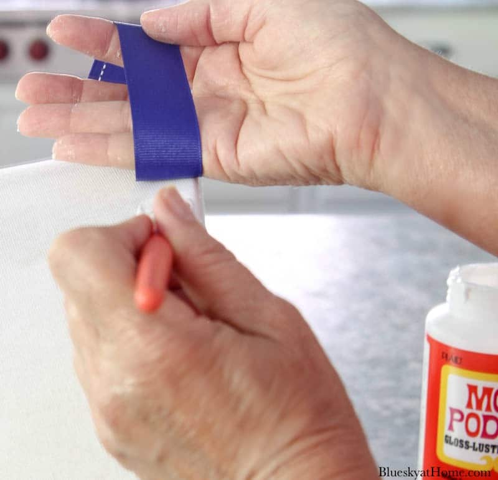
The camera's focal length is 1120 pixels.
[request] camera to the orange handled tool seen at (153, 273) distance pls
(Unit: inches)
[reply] 17.0 in or so.
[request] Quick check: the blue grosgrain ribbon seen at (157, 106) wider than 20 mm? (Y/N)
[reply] Y.
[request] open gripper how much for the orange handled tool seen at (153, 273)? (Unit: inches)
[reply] I'd say 0.5 in.
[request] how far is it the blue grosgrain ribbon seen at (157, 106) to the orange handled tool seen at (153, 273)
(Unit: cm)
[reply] Estimated: 20.5 cm.
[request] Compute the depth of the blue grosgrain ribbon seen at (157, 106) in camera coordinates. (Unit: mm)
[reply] 618 mm from the camera.
